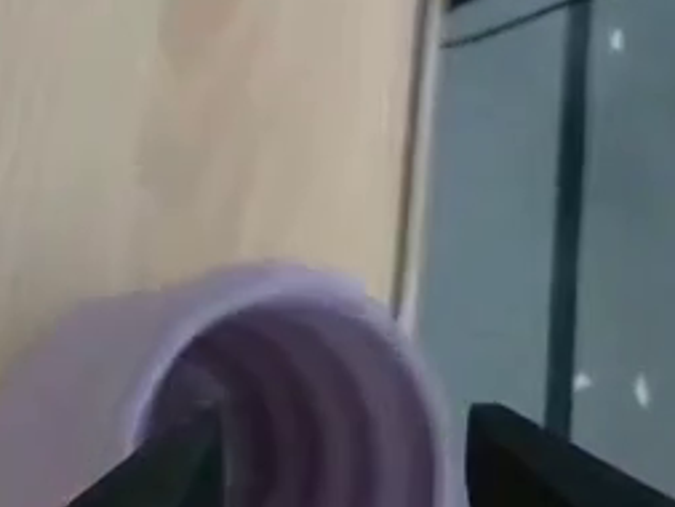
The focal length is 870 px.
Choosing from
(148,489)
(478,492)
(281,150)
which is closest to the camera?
(148,489)

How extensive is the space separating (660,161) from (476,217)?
0.521 metres

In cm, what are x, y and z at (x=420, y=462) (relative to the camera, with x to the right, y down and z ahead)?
(1.8, 4.8, 19.6)

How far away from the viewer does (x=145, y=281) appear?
267mm

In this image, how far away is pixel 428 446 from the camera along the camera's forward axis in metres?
0.195

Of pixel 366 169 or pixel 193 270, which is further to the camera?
pixel 366 169

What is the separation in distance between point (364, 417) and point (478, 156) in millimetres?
1371

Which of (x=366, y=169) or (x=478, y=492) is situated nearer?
(x=478, y=492)

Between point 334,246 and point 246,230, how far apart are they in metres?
0.035

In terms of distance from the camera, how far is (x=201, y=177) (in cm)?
28.2

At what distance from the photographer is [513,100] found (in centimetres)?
160.1

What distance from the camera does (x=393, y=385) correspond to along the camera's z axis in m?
0.195

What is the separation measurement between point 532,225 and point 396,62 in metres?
1.299

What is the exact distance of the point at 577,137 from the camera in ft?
5.516

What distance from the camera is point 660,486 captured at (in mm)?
1707

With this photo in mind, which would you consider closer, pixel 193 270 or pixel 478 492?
pixel 478 492

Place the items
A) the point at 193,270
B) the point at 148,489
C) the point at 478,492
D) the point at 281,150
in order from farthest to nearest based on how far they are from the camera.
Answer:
the point at 281,150 → the point at 193,270 → the point at 478,492 → the point at 148,489

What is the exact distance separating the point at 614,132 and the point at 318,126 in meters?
1.543

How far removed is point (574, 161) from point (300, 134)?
4.741 feet

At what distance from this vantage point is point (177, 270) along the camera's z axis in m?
0.273

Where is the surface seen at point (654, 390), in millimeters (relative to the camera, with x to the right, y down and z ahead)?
(619, 272, 1726)

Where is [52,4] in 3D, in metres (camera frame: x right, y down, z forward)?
(-0.088, -0.077, 0.262)

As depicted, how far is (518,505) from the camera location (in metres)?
0.090
